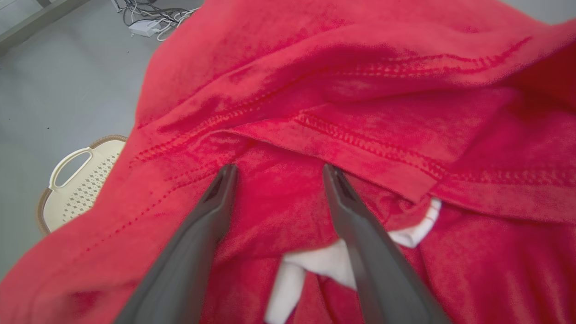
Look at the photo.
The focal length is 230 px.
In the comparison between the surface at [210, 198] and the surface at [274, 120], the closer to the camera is the surface at [210, 198].
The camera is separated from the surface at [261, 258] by 94 mm.
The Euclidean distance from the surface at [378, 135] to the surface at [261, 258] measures 71 mm.
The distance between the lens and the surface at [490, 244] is 83 mm.
